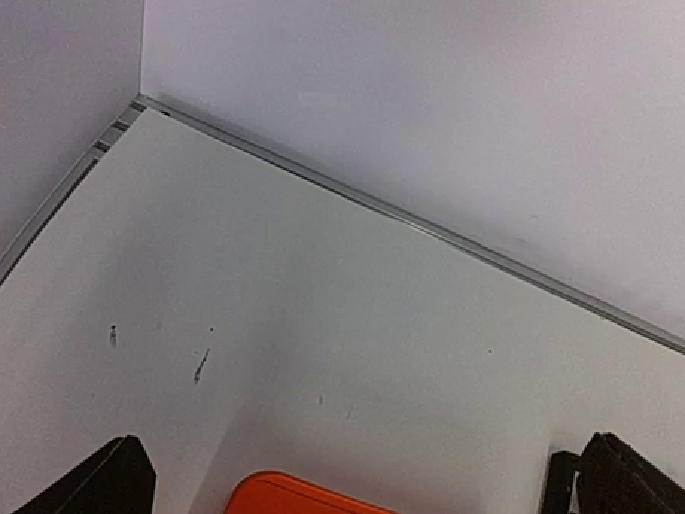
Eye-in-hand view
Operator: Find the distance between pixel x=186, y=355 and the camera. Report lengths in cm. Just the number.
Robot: 32.4
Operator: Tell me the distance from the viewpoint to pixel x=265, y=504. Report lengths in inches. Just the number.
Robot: 11.2
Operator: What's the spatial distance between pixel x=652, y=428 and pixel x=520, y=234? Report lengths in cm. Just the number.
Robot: 23.0
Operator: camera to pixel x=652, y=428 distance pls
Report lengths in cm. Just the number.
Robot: 39.8
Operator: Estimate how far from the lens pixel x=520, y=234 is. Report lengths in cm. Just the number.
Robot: 44.8
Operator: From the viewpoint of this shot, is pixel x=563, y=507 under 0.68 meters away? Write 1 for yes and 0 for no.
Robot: 1
